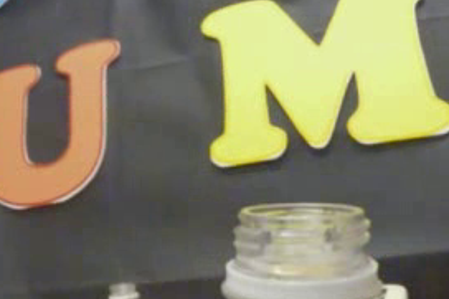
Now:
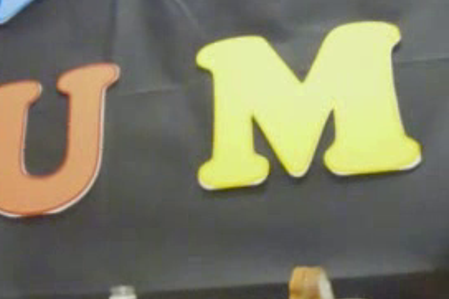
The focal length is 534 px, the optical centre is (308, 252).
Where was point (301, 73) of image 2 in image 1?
[316, 35]
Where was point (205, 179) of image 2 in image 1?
[218, 156]
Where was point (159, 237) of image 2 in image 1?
[174, 221]
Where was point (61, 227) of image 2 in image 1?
[71, 216]
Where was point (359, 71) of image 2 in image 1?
[380, 30]
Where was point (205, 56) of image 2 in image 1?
[211, 24]
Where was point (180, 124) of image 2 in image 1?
[188, 98]
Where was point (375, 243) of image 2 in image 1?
[412, 218]
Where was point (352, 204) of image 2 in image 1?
[383, 175]
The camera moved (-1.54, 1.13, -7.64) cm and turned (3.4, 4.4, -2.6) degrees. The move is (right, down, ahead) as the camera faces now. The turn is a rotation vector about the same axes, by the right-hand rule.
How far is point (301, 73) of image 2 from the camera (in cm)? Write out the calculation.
Match in image 1: (316, 35)
Lens distortion: too large to triangulate
Estimated depth: about 78.9 cm
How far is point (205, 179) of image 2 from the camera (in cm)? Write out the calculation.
Match in image 1: (218, 156)
Lens distortion: too large to triangulate
Estimated depth: about 78.6 cm
